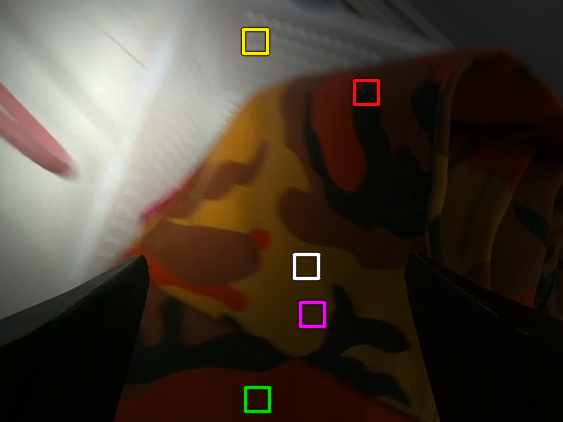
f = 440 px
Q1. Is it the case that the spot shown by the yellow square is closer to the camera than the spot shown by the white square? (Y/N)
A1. N.

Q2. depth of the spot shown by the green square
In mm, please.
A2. 214

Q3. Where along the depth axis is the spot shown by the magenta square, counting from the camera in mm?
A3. 225

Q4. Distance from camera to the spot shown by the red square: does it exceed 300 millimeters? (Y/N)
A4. N.

